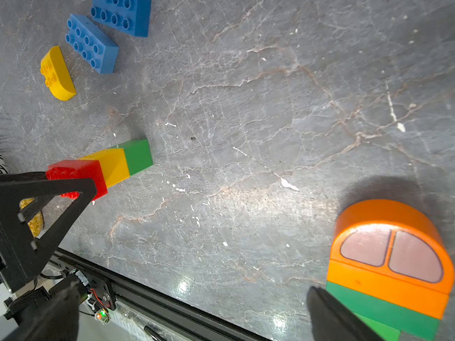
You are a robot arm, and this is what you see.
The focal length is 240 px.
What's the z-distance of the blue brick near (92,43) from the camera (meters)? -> 0.264 meters or so.
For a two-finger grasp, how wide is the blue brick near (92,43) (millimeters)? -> Looks like 35 millimeters.
